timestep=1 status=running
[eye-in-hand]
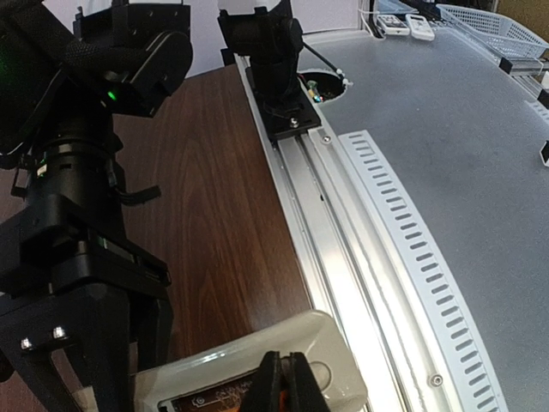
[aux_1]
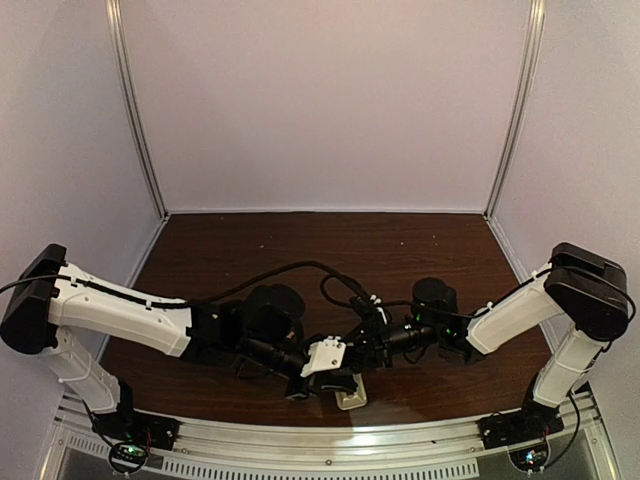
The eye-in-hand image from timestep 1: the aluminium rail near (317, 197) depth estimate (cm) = 29.1
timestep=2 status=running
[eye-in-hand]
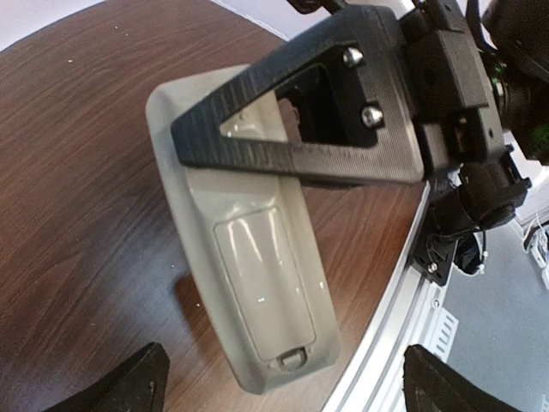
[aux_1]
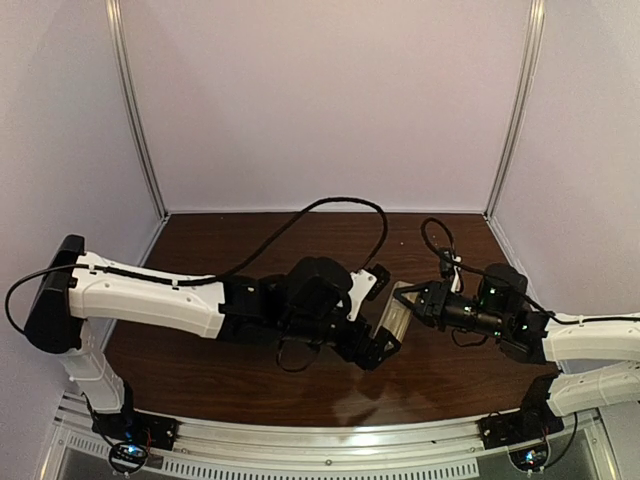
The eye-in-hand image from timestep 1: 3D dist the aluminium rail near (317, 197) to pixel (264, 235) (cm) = 6.7
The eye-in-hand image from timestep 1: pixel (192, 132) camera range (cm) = 37.8
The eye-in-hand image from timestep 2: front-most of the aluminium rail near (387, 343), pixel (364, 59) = pixel (364, 59)
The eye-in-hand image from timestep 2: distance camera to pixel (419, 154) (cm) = 8.5
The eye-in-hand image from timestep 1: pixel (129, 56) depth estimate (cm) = 12.6
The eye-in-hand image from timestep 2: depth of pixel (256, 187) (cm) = 9.4
